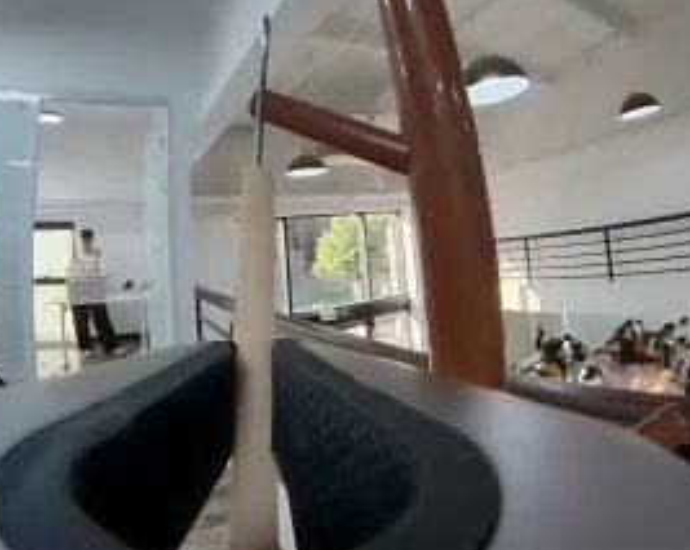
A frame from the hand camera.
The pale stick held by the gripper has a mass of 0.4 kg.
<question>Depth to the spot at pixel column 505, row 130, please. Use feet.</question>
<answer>18.9</answer>
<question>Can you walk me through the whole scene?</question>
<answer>Two black gripper fingers hold a pale stick with a thin metal tip, close to a shiny reddish-brown post with a bar branching off it. Behind them is a bright white room with dark dome lamps, black railings and a window with a green tree outside. A person stands by a white table through a doorway on the left, and a jumble of assorted items sits on the right.</answer>
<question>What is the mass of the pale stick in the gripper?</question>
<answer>The pale stick has a mass of 0.4 kg.</answer>
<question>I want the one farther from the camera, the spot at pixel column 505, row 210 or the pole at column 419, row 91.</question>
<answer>spot at pixel column 505, row 210</answer>
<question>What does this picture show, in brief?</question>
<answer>A gripper is holding a pale stick with a metal tip beside a reddish-brown post in a bright room with hanging lamps.</answer>
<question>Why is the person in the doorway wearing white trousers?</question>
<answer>The trousers are actually dark.</answer>
